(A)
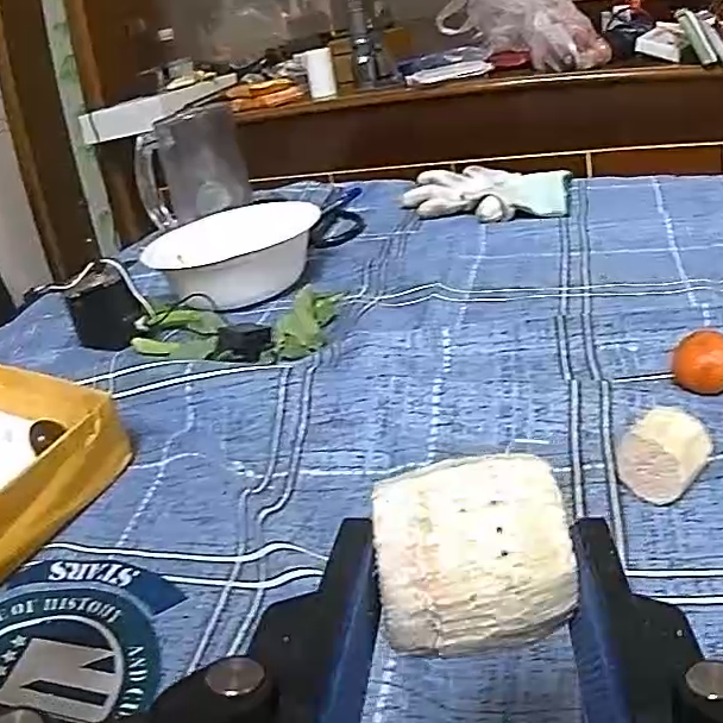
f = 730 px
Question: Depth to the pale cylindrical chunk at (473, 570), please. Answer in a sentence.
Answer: The camera is 10.5 cm from the pale cylindrical chunk at (473, 570).

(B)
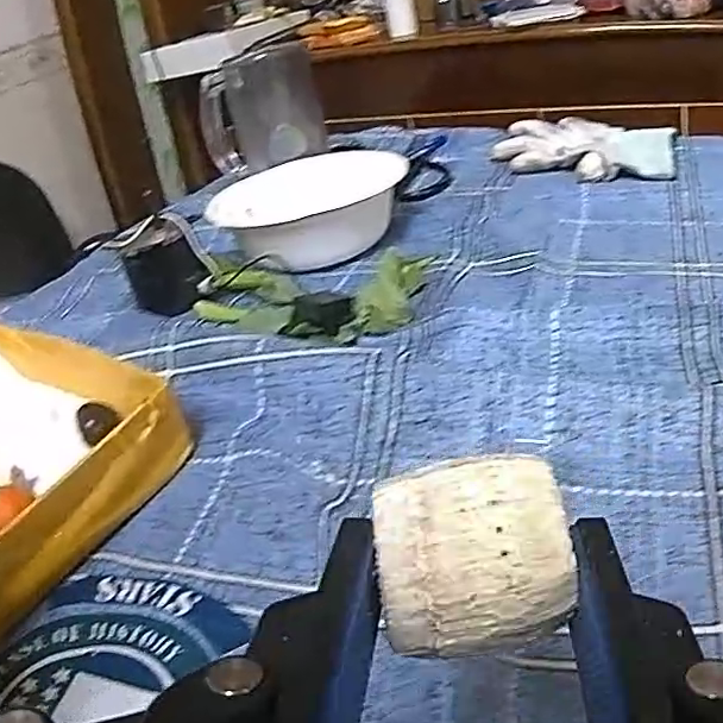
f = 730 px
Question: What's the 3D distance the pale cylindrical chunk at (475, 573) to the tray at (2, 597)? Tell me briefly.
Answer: Just about 24.9 cm.

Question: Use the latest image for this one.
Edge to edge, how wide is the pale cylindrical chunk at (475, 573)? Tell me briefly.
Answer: About 3.0 cm.

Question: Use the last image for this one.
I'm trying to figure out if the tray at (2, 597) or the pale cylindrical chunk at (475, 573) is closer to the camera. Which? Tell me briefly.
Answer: The pale cylindrical chunk, I think.

